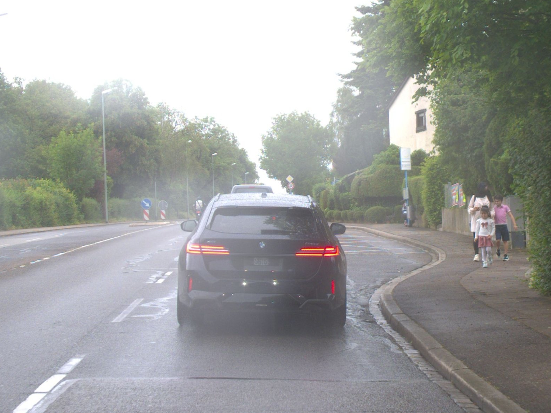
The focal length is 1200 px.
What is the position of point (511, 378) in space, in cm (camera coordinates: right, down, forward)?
(188, 136, 960)

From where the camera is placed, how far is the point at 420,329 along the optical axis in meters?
12.4

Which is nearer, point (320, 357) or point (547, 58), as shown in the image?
point (320, 357)

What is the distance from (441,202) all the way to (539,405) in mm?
36627

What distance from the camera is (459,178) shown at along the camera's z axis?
1756 inches

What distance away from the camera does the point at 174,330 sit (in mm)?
12274

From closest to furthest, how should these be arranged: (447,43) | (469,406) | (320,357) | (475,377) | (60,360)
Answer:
(469,406) < (475,377) < (60,360) < (320,357) < (447,43)

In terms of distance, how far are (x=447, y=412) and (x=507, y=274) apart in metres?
12.1

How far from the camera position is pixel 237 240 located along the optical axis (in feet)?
40.3

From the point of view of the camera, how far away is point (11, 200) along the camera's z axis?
2406 inches

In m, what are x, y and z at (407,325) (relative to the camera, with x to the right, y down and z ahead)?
(1.48, 1.32, 13.52)

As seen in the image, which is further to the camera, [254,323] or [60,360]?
[254,323]

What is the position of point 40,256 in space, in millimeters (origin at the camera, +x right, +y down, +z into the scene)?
(-5682, 1205, 29120)

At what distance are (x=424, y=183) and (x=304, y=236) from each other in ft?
121

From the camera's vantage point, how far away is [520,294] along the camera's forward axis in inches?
633

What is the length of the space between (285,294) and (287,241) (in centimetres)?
56

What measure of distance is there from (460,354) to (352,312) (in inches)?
58.2

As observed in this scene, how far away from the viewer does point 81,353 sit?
38.6 ft

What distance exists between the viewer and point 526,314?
13907 mm

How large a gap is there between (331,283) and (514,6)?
5177 mm

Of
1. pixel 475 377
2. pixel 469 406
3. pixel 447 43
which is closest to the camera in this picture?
pixel 469 406

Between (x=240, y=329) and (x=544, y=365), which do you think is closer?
(x=544, y=365)

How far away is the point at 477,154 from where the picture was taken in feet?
109
